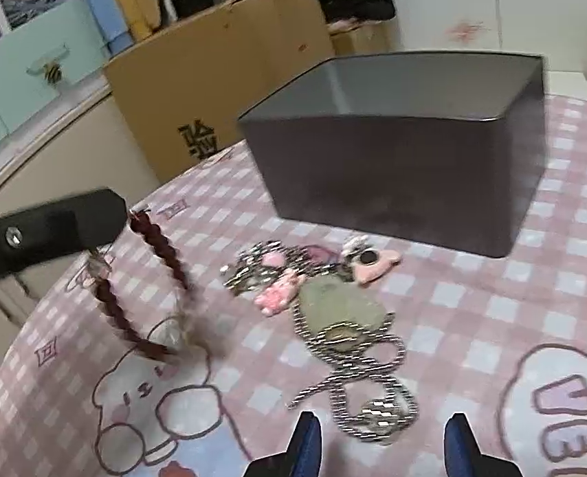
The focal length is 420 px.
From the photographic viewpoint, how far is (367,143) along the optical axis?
17.8cm

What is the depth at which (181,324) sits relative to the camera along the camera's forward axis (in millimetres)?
214

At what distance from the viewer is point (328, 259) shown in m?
0.21

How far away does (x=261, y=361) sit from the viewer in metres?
0.17

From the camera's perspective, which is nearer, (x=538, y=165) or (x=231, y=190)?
(x=538, y=165)

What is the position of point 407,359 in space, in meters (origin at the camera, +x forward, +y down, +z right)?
(0.150, 0.045, 0.042)

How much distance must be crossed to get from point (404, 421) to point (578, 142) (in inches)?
8.29

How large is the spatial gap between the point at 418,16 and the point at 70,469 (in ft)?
4.62

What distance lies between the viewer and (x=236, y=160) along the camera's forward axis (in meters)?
0.35

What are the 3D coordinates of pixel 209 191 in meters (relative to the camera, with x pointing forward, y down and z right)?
(0.324, -0.037, -0.065)

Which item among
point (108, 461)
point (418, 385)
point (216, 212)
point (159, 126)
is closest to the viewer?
point (418, 385)

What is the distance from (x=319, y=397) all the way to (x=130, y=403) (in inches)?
3.86

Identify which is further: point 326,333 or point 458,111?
point 326,333

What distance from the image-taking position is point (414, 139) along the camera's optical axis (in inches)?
6.34

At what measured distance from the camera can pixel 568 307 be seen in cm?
13.9

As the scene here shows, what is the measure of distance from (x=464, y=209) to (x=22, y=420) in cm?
27.3

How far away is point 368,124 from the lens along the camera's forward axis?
0.17m

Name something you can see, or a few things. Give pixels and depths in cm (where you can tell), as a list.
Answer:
- open grey metal box [410,147]: 16.5 cm
- silver chain [375,408]
- bracelet [155,291]
